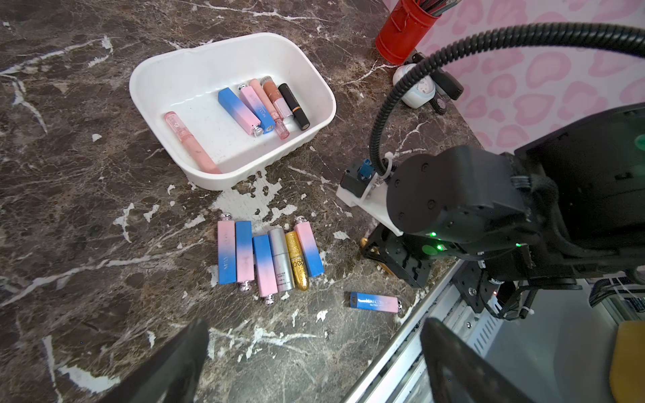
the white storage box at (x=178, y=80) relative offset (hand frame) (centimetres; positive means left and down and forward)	(+18, -9, +27)
